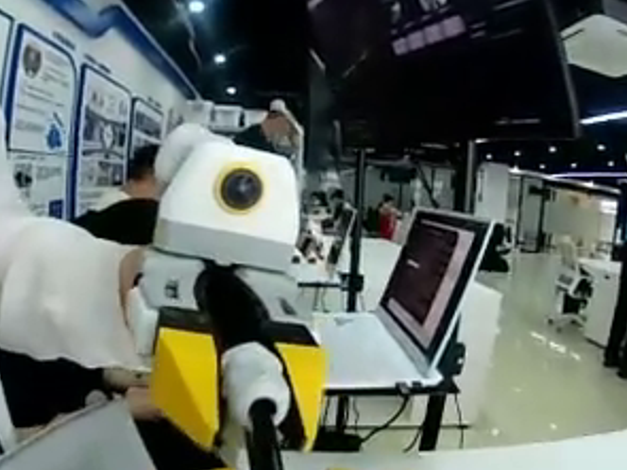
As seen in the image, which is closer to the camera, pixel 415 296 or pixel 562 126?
pixel 562 126

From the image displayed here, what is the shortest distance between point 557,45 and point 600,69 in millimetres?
3652

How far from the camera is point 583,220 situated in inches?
194.49

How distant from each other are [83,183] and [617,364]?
4250 mm

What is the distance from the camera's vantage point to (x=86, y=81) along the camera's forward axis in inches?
94.28

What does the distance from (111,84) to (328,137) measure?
78.25 inches

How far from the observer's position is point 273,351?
0.168 metres

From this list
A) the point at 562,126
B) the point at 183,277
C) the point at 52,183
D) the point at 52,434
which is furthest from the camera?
the point at 52,183

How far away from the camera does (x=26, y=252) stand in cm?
30.0

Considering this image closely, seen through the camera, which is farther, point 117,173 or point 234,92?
point 234,92

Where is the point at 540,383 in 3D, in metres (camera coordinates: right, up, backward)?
(1.668, -1.035, -2.832)

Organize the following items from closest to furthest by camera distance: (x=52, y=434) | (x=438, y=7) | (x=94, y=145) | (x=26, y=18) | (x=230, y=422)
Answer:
(x=230, y=422) < (x=52, y=434) < (x=438, y=7) < (x=26, y=18) < (x=94, y=145)

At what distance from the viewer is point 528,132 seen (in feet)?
1.726

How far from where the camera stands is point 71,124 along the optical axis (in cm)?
226.3

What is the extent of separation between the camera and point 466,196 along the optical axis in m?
0.753

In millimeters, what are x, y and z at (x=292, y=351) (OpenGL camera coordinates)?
(-8, -45, -168)

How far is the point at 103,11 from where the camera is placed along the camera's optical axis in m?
2.470

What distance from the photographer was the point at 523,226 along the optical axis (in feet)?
17.131

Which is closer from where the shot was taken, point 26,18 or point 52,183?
point 26,18

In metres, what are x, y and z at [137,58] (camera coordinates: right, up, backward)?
(-1.374, 1.437, -3.196)

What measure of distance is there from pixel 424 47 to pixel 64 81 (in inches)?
86.93

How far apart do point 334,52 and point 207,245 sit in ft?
2.601

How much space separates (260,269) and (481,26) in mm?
488
